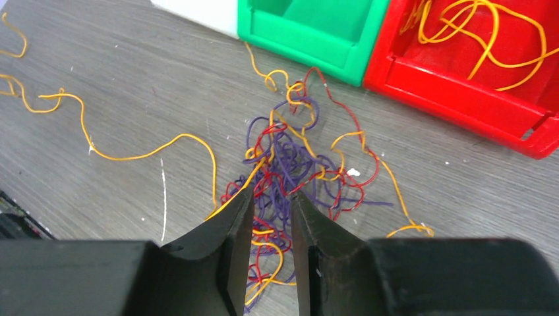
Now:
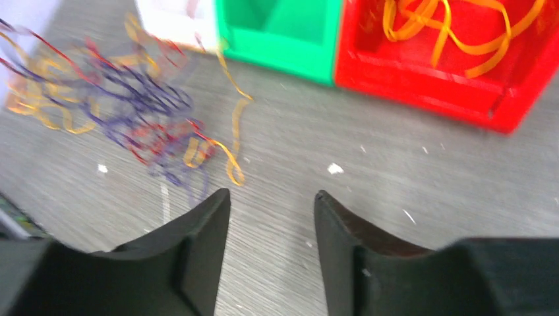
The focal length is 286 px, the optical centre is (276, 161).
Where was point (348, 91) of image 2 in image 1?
[371, 93]
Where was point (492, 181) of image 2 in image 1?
[510, 201]
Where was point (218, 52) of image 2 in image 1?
[235, 34]
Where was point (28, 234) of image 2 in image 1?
[0, 210]
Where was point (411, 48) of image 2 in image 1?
[441, 56]
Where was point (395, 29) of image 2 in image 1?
[427, 34]
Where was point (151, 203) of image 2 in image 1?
[147, 189]
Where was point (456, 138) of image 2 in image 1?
[479, 155]
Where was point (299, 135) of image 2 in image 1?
[316, 133]
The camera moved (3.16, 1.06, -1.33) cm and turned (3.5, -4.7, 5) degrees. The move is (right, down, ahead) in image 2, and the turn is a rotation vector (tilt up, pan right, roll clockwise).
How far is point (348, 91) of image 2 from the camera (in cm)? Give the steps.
Same point in image 1: (371, 93)
Lens distortion: small
Without the rotation = (371, 93) rotated by (-3.5, 4.7, -5) degrees = (391, 100)
Disparity in x = 391 − 348 = 43 px
Pixels from centre = 391 − 276 = 115 px
Depth = (focal length × move right − pixels from centre × move ahead) / disparity = (286 × 3.16 − 115 × (-1.33)) / 43 = (903.76 − (-152.95)) / 43 = 1056.71 / 43 = 24.6 cm
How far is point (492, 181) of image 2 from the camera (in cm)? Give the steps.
Same point in image 1: (510, 201)
Lens distortion: small
Without the rotation = (510, 201) rotated by (-3.5, 4.7, -5) degrees = (558, 199)
Disparity in x = 558 − 492 = 66 px
Pixels from centre = 558 − 276 = 282 px
Depth = (focal length × move right − pixels from centre × move ahead) / disparity = (286 × 3.16 − 282 × (-1.33)) / 66 = (903.76 − (-375.06)) / 66 = 1278.82 / 66 = 19.4 cm
